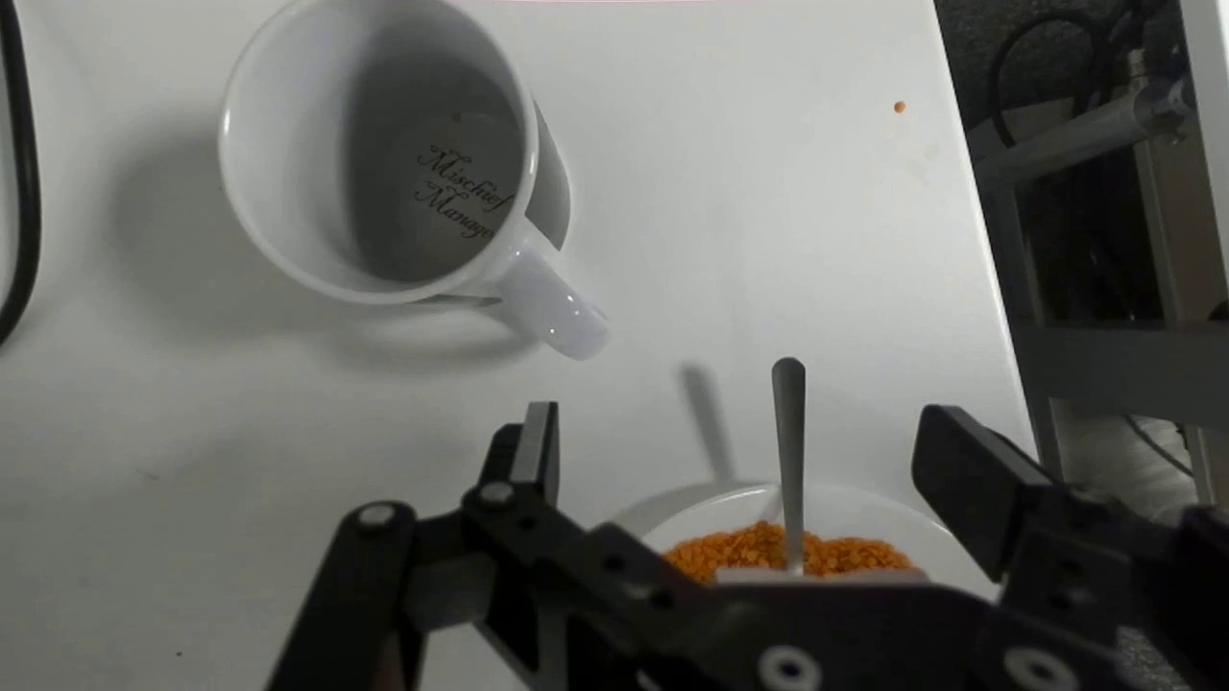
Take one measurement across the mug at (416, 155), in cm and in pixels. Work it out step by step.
Actual span: about 12.4 cm
Endpoints: (223, 107), (570, 194)
Span in the image = sqrt((570 - 223)^2 + (194 - 107)^2) = 358 px
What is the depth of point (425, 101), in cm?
25.9
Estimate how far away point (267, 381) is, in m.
0.296
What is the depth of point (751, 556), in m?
0.281
